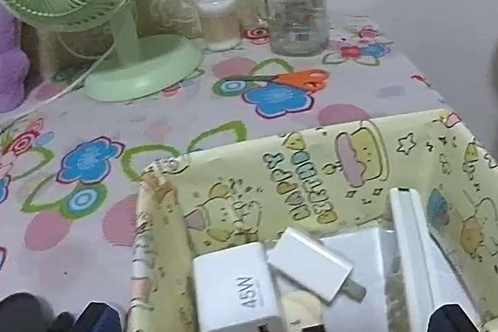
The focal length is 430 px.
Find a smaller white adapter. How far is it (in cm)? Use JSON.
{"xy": [297, 255], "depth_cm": 24.6}
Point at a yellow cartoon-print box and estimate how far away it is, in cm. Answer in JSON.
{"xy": [328, 179], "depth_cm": 26.5}
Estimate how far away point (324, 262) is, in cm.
24.3
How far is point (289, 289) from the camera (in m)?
0.266
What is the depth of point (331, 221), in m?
0.286
